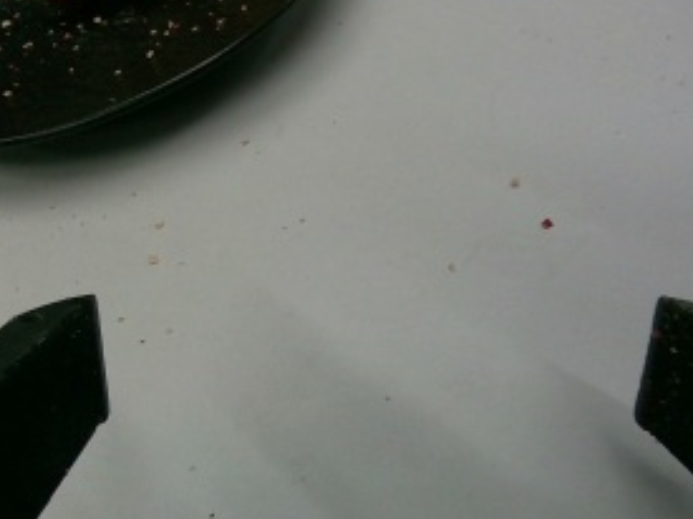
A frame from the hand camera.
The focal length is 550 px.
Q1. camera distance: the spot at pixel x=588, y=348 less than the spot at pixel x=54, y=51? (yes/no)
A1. yes

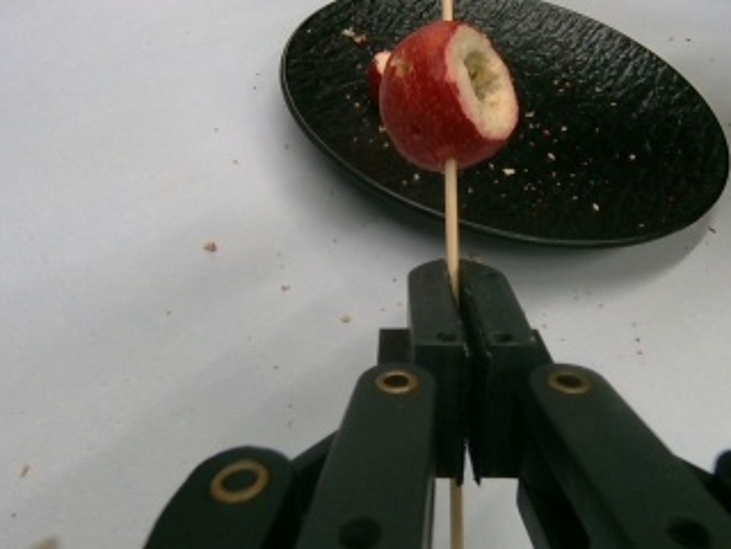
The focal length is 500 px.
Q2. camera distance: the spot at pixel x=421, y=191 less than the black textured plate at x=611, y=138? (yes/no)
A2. yes

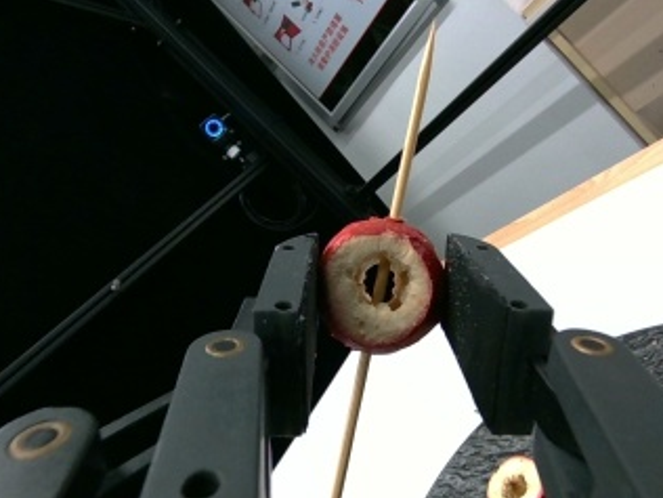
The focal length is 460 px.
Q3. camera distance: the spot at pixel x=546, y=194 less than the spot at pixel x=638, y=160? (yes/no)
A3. no

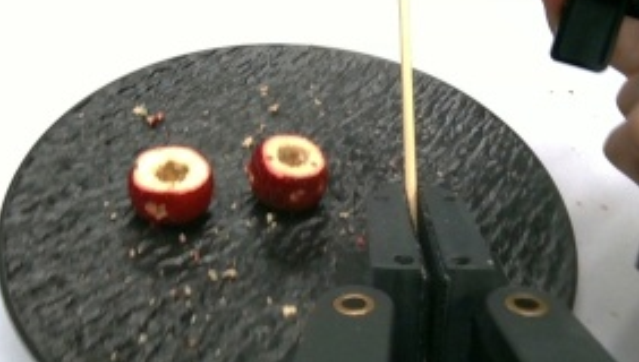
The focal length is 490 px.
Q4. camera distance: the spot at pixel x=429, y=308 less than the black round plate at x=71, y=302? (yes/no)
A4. yes

